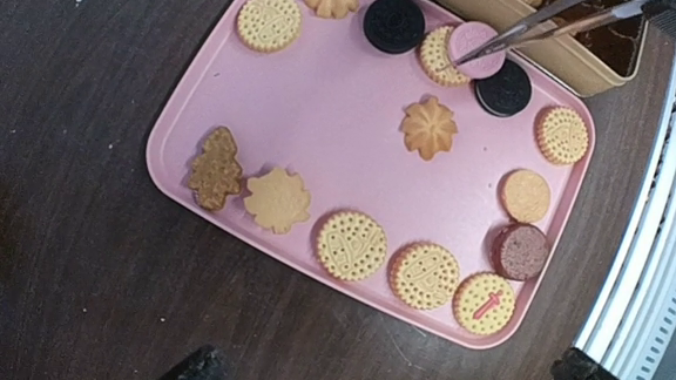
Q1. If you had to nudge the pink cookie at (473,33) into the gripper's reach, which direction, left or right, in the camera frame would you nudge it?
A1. left

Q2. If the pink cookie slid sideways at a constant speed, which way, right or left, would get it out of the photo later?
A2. left

